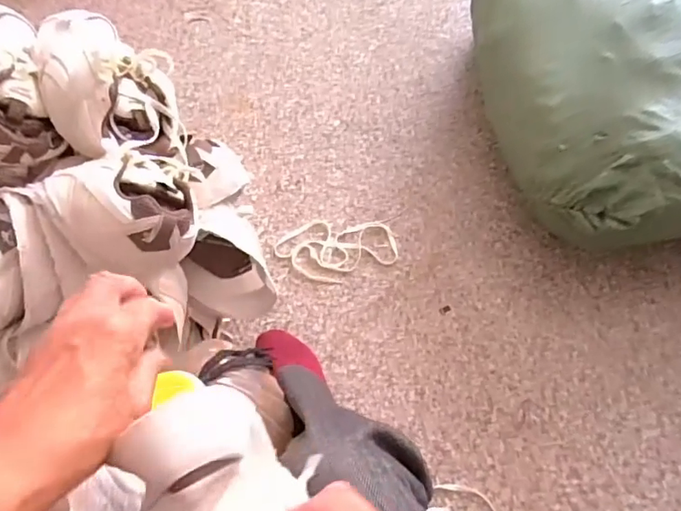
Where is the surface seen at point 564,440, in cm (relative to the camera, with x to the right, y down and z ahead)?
(34.1, 28.2, 78.2)

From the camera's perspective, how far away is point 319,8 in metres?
1.25

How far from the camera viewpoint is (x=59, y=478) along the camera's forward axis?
8.74 inches

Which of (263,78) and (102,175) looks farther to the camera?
(263,78)

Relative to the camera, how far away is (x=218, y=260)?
0.68 metres

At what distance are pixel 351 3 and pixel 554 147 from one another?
28.72 inches

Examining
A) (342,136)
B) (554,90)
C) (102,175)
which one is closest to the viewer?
(102,175)

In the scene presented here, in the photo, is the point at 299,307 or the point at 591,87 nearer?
the point at 591,87

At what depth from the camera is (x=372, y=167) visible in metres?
1.03

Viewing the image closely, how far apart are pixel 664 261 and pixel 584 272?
5.61 inches

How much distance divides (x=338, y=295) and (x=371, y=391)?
176 millimetres

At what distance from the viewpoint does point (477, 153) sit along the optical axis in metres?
1.04

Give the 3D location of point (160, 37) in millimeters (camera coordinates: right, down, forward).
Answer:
(-436, -527, 1225)

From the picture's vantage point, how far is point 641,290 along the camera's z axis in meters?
0.90

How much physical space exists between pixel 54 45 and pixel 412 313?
643 mm

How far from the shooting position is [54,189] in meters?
0.49

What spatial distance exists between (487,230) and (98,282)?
77.6 centimetres

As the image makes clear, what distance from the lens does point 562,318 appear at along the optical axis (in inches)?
34.22

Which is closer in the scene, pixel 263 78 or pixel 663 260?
pixel 663 260

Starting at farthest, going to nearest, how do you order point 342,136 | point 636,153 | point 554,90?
point 342,136, point 554,90, point 636,153

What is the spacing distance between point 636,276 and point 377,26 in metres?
0.80

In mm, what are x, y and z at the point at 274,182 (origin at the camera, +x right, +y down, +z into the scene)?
(-132, -147, 1019)

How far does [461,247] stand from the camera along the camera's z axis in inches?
36.93
